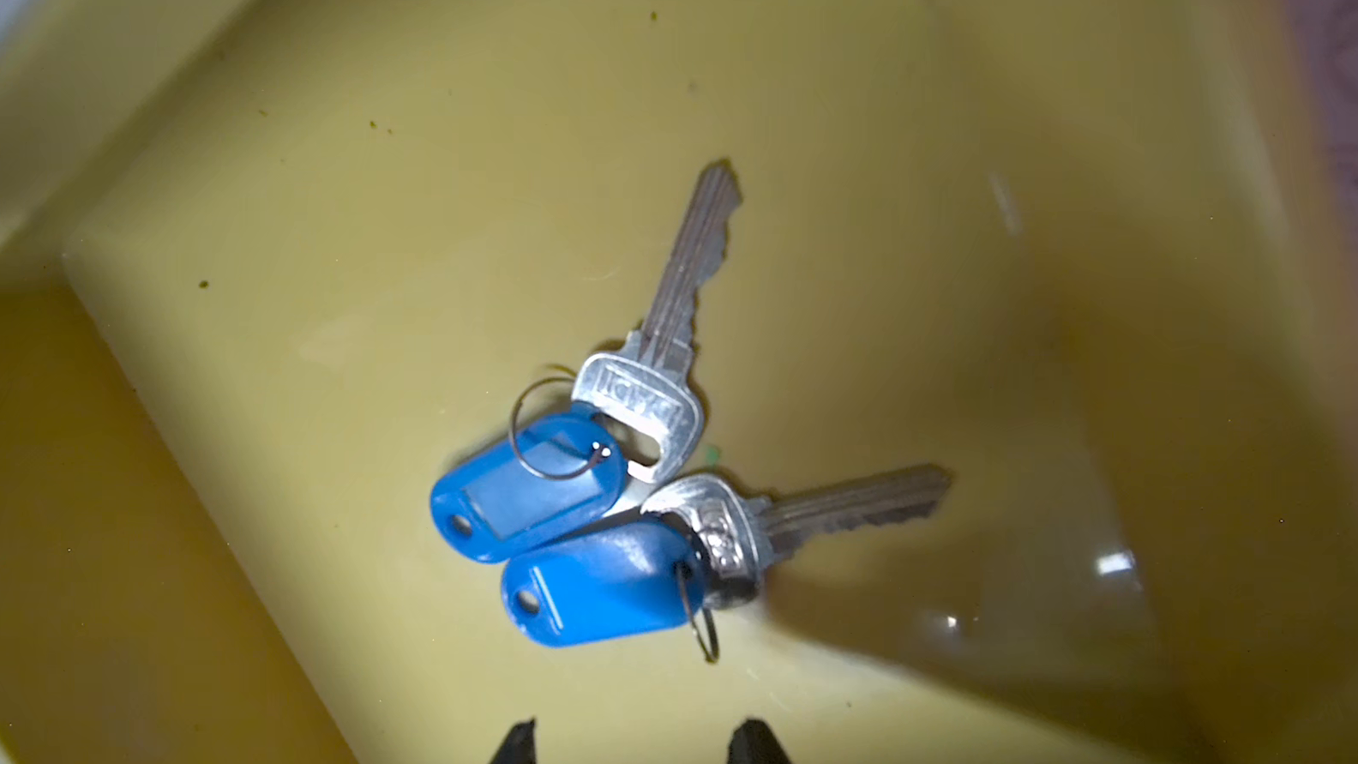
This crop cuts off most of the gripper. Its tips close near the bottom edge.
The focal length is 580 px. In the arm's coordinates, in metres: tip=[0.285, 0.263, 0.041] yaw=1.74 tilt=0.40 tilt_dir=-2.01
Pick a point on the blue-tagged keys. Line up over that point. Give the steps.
Blue-tagged keys: pixel (609, 580)
Going straight down, the gripper lands at: (685, 655)
Offset right in the picture ~ -0.016 m
Offset up in the picture ~ 0.016 m
Picture right, in the arm's axes = (cos(yaw), sin(yaw)) = (cos(1.74), sin(1.74)) = (-0.168, 0.986)
Picture up, in the arm's axes = (-sin(yaw), cos(yaw)) = (-0.986, -0.168)
Move = offset right * picture right + offset up * picture up = -0.016 * (-0.168, 0.986) + 0.016 * (-0.986, -0.168) = (-0.013, -0.018) m
Goal = tip + move = (0.285, 0.263) + (-0.013, -0.018) = (0.272, 0.245) m
Length of the move = sqrt((-0.013)**2 + (-0.018)**2) = 0.022 m
Lined up already (within 0.02 m)? 0.022 >= 0.02, so no
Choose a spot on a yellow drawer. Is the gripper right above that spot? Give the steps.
Yellow drawer: pixel (186, 545)
Going straight down, the gripper lands at: (685, 655)
Offset right in the picture ~ -0.128 m
Offset up in the picture ~ 0.009 m
Picture right, in the arm's axes = (cos(yaw), sin(yaw)) = (cos(1.74), sin(1.74)) = (-0.168, 0.986)
Picture up, in the arm's axes = (-sin(yaw), cos(yaw)) = (-0.986, -0.168)
Move = offset right * picture right + offset up * picture up = -0.128 * (-0.168, 0.986) + 0.009 * (-0.986, -0.168) = (0.013, -0.128) m
Goal = tip + move = (0.285, 0.263) + (0.013, -0.128) = (0.298, 0.135) m
Length of the move = sqrt(0.013**2 + (-0.128)**2) = 0.129 m
Lined up (within 0.02 m)? 0.129 >= 0.02, so no
